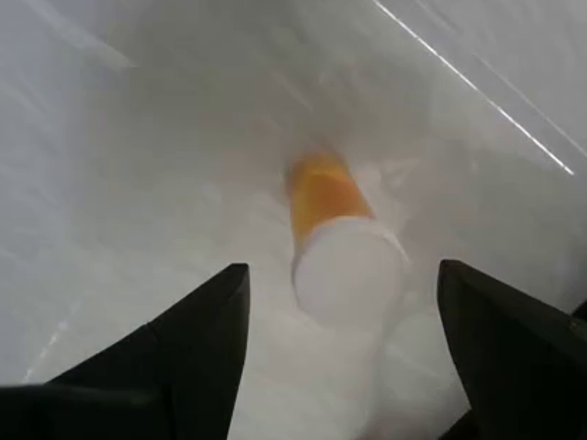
Comparing the surface at x=13, y=59 and the orange medicine bottle at pixel x=334, y=232, the more distant object is the surface at x=13, y=59.
The depth of the surface at x=230, y=252 is 170 mm.
Comparing how far the surface at x=527, y=157 and the surface at x=270, y=385 are from the camera, the farther is the surface at x=270, y=385.
The distance from the camera to the surface at x=420, y=46 is 144 mm.
From the viewpoint of this photo, the surface at x=330, y=333 is 182 mm away.
The camera is separated from the surface at x=62, y=276 by 175 mm.
